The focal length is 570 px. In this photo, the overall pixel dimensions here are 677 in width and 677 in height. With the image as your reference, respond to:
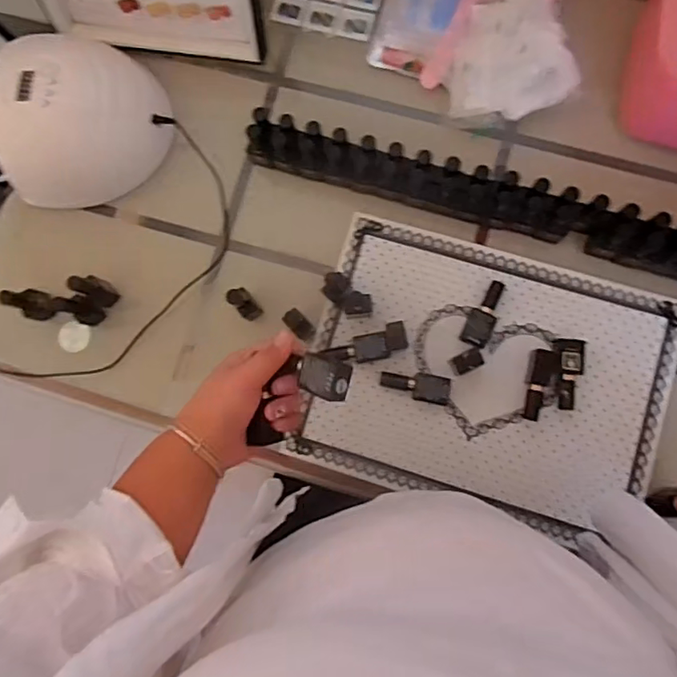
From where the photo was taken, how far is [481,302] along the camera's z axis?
65.8cm

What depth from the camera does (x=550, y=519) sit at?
63.6cm

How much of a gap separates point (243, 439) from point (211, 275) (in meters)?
0.264

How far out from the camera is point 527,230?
2.125 ft

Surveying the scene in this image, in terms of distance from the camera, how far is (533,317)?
2.151ft

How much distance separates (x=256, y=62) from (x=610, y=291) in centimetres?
50.9

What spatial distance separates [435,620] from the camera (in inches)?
11.04

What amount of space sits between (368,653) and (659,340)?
0.541 metres

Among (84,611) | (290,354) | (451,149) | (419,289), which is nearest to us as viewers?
(84,611)

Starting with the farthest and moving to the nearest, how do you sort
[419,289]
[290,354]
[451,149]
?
[419,289], [451,149], [290,354]

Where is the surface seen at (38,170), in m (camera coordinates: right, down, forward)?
(-0.352, -0.200, 0.661)

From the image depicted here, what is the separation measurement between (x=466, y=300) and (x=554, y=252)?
5.14 inches

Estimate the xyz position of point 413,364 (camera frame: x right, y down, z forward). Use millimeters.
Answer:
(87, 28, 666)

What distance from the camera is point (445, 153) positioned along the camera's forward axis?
0.608m

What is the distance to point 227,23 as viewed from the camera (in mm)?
666

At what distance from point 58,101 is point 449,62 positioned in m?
0.451

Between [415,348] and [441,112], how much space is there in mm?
288

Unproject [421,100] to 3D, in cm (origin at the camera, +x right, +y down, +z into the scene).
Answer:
(10.2, -29.5, 68.6)

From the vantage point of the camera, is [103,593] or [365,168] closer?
[103,593]

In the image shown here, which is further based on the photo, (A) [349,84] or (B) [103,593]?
(A) [349,84]

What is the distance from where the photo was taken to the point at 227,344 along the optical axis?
0.686 m

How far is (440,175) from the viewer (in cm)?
62.0
